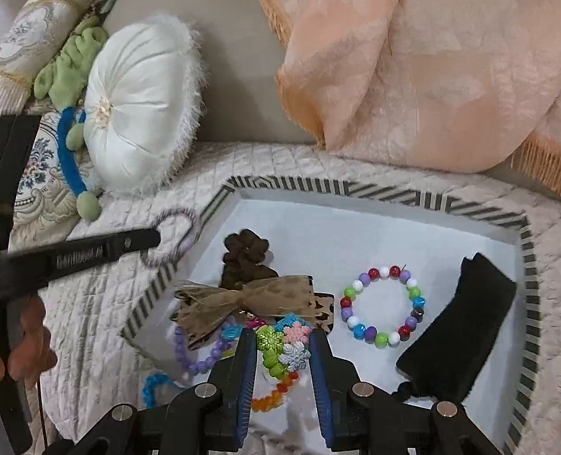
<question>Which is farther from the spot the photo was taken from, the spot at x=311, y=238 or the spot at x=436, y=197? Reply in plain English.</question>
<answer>Of the two, the spot at x=311, y=238 and the spot at x=436, y=197, the farther is the spot at x=311, y=238.</answer>
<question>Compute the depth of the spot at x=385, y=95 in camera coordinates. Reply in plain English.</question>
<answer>From where the picture was taken, the spot at x=385, y=95 is about 11.5 inches away.</answer>
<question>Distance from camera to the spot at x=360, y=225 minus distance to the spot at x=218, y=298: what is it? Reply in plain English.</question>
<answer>Behind the spot at x=218, y=298, at a greater camera distance, sits the spot at x=360, y=225, by 2.1 inches.</answer>
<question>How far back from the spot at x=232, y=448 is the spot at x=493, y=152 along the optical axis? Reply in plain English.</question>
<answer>Depth-wise, the spot at x=493, y=152 exceeds the spot at x=232, y=448 by 6.6 inches.</answer>
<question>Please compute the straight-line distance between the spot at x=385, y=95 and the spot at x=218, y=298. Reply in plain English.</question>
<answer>The real-world distance between the spot at x=385, y=95 and the spot at x=218, y=298 is approximately 11.5 inches.</answer>
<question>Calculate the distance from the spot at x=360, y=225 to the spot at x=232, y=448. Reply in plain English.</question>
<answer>The distance separating the spot at x=360, y=225 and the spot at x=232, y=448 is roughly 9.3 inches.</answer>
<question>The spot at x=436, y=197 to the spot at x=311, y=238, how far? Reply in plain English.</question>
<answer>The spot at x=436, y=197 and the spot at x=311, y=238 are 5.0 inches apart.</answer>
